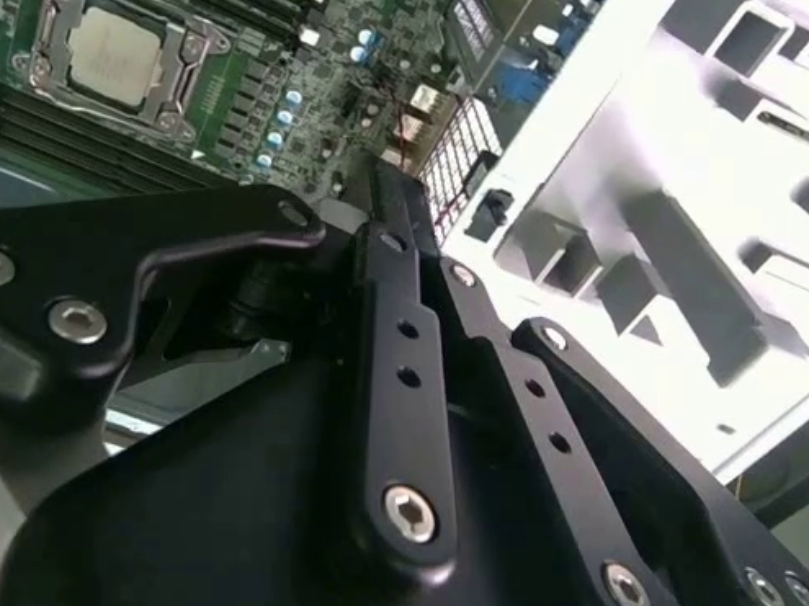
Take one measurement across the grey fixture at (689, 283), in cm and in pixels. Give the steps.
Physical span: about 3.3 cm
Edges: (667, 296), (725, 263)
Apparent span = sqrt((725 - 667)^2 + (296 - 263)^2) = 67 px
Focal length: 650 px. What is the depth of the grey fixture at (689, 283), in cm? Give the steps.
Depth = focal length * physical span / apparent span = 650 * 3.3 / 67 = 32.0 cm
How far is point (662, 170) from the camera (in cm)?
37.7
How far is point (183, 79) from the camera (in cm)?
34.1
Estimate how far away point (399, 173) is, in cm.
16.4
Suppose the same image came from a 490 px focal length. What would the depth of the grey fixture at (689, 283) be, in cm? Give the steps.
Depth = focal length * physical span / apparent span = 490 * 3.3 / 67 = 24.1 cm
